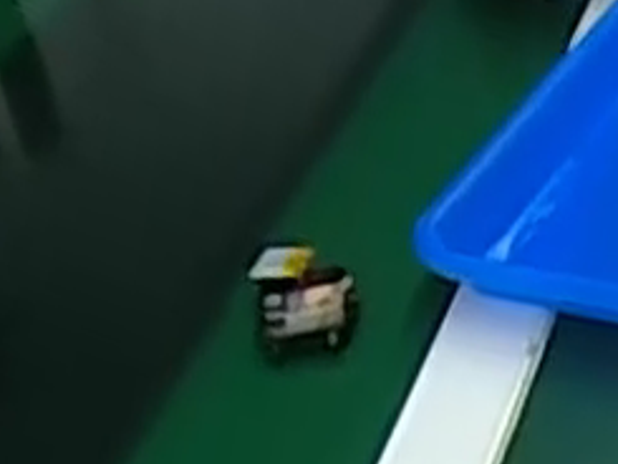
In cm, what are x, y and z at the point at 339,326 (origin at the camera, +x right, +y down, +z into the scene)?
(1.2, 3.5, 64.5)

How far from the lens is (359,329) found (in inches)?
25.59

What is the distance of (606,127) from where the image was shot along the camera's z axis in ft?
2.338

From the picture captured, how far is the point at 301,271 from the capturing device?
678mm

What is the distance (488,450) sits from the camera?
57.3 cm

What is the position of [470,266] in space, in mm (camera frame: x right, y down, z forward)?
(58, 13, 622)

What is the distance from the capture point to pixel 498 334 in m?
0.629

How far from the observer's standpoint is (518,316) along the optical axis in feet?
2.065

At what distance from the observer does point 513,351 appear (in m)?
0.618

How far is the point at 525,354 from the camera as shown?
61.4cm

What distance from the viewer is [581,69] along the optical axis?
0.724 meters
